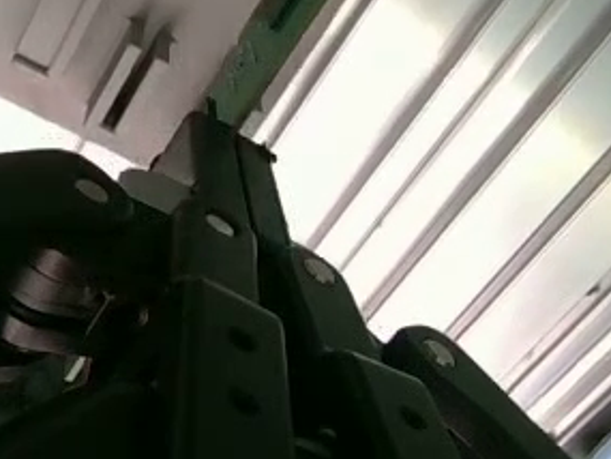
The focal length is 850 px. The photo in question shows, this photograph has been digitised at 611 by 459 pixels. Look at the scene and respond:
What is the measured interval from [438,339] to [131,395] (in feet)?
0.194

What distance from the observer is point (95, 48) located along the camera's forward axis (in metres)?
0.288

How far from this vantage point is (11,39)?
0.929 ft

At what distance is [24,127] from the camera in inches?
12.16

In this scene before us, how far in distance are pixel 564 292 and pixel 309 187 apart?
120 millimetres

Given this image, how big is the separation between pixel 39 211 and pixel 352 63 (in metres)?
0.222

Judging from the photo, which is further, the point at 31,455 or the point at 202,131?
the point at 202,131

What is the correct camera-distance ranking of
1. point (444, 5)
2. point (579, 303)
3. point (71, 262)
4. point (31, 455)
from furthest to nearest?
point (579, 303), point (444, 5), point (71, 262), point (31, 455)

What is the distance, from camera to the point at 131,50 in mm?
268

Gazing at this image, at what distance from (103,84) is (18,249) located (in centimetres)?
18.7

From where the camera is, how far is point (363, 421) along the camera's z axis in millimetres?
96

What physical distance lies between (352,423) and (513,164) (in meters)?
0.258

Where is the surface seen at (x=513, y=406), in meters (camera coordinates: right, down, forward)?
(0.028, 0.025, 0.125)

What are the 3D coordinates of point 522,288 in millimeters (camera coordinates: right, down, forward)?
(88, 24, 374)

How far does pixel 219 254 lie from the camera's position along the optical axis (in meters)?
0.119

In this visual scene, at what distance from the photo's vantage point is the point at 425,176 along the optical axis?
0.341m

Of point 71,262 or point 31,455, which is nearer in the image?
point 31,455

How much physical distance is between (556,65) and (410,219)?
3.09 inches

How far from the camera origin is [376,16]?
0.304 meters

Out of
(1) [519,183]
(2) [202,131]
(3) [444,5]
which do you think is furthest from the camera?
(1) [519,183]

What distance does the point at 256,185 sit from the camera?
154mm

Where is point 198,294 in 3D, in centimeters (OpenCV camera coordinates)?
(-1.3, 0.8, 9.9)

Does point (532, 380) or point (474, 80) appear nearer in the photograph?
point (474, 80)
